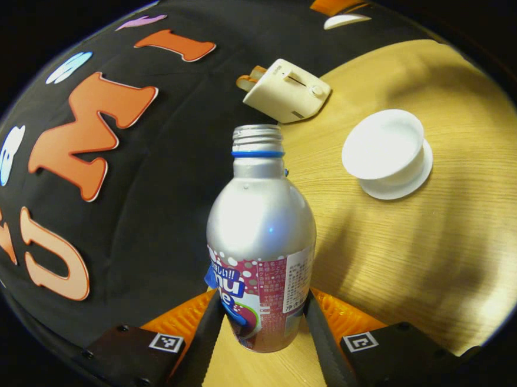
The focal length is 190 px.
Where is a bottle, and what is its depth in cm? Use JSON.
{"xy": [260, 223], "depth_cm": 8.1}
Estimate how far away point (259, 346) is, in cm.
10.8
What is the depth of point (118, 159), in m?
0.302
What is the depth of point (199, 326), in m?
0.082
